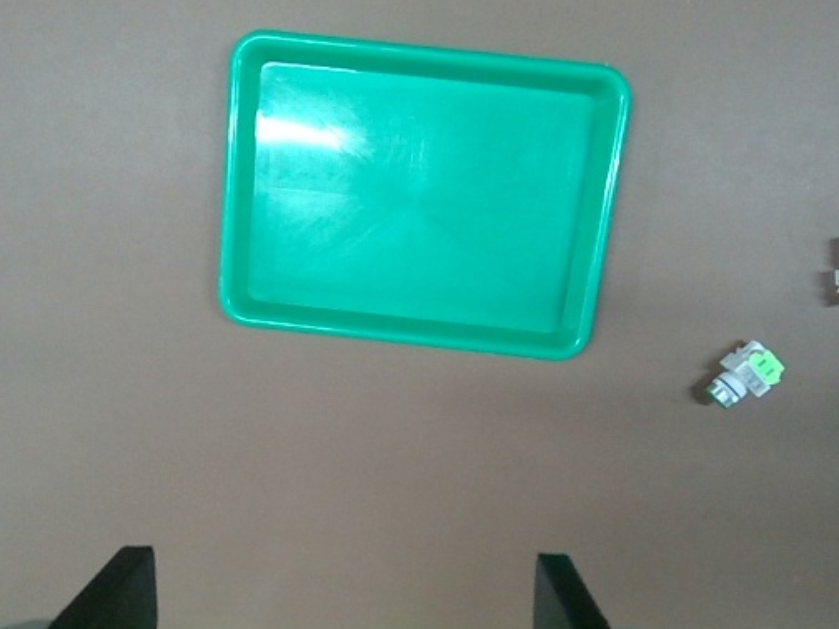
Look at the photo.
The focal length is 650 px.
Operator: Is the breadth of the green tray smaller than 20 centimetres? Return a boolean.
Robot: False
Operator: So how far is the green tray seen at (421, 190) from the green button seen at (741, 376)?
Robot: 34 centimetres.
